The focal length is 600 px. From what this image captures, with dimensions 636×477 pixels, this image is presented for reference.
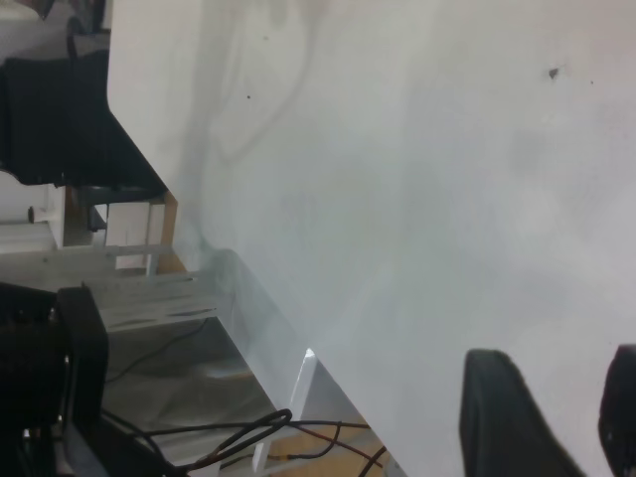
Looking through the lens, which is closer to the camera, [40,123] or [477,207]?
[477,207]

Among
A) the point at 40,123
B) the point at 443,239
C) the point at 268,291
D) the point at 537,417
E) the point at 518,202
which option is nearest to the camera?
the point at 537,417

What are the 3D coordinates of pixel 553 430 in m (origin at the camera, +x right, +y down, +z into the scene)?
(0.109, 0.085, 0.277)

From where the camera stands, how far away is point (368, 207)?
37.8 centimetres

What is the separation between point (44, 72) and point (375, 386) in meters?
1.29

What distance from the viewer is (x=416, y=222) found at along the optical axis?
34.2 centimetres

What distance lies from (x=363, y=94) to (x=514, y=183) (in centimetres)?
12.7

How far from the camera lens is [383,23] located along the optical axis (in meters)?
0.36

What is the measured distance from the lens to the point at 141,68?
28.06 inches

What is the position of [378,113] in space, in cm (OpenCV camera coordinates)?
(4.0, -7.8, 36.5)

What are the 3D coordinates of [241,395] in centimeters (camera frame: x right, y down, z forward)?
(-12.0, 25.9, 103.5)

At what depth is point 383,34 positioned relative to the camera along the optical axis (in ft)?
1.17

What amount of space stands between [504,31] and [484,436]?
0.24 m

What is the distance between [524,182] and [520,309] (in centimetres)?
6.0

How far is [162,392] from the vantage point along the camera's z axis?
98.3cm

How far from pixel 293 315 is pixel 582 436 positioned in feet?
0.78

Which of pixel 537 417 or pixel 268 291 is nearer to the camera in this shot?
pixel 537 417

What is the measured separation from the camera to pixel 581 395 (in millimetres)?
263

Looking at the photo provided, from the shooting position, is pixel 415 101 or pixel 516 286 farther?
pixel 415 101

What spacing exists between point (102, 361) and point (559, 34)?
411 millimetres

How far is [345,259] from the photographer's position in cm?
40.2

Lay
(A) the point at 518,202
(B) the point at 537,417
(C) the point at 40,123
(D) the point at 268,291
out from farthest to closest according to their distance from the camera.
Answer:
(C) the point at 40,123
(D) the point at 268,291
(A) the point at 518,202
(B) the point at 537,417

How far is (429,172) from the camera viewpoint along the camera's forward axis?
332 millimetres
